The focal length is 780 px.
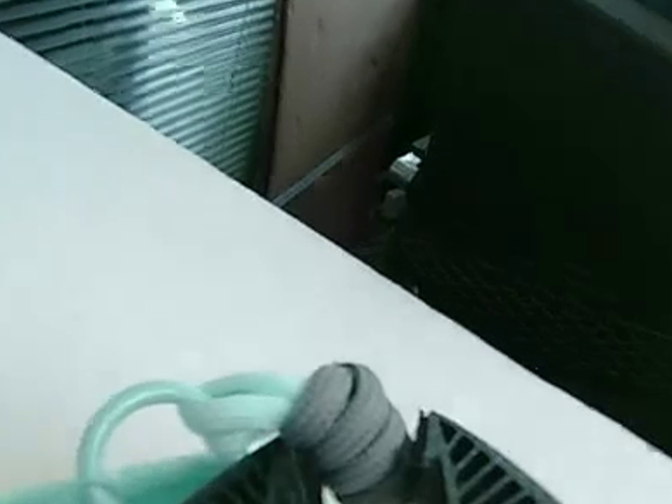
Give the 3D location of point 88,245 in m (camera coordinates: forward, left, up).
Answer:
(0.510, 0.154, 0.003)

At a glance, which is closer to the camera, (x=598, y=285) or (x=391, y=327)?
(x=391, y=327)

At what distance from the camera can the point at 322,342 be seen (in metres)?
0.488

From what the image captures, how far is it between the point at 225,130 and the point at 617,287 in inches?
37.61

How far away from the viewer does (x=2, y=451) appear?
1.244 feet

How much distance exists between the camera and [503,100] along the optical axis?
2.157 feet

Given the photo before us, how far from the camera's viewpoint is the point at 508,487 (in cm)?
10.7

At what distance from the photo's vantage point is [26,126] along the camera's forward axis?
1.944ft

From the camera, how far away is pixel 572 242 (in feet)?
2.321

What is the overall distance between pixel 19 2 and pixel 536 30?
27.57 inches

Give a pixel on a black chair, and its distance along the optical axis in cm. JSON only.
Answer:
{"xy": [657, 247], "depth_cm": 66.9}

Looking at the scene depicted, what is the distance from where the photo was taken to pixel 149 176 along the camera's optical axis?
583mm

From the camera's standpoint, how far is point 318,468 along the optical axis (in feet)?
0.404

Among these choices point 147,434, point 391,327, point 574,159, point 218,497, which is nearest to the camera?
point 218,497

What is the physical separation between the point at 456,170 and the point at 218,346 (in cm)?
35.9

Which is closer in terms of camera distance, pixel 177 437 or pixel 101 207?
pixel 177 437

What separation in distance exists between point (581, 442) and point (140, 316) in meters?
0.278

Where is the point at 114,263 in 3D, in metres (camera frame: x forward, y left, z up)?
(0.503, 0.137, -0.008)

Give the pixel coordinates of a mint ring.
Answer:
(82, 449)
